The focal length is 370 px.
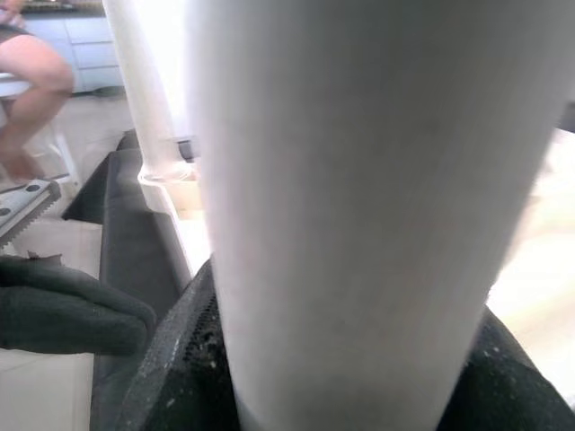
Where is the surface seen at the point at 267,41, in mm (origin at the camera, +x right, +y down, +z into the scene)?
(-2, -19, 40)

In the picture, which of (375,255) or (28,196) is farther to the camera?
(28,196)

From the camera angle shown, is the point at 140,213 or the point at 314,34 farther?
the point at 140,213

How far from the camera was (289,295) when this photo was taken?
0.054 metres

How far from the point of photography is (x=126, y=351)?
140 millimetres

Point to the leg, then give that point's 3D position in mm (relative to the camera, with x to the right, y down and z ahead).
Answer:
(360, 180), at (9, -4, 45)

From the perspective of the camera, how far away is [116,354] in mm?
139

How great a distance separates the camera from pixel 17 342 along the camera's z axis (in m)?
0.131

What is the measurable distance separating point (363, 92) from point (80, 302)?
14.5 cm

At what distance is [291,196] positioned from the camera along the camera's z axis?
4.7cm

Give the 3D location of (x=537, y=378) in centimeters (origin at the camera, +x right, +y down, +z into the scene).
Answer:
(4.1, 2.8, 6.0)

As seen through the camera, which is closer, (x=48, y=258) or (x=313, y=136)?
(x=313, y=136)

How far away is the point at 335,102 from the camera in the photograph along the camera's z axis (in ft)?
0.137

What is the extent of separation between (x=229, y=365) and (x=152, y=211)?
1.137 ft

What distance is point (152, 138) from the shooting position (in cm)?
35.0

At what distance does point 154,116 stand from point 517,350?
1.127 feet

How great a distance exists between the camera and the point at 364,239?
0.160 feet

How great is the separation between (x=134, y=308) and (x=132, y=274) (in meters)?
0.169
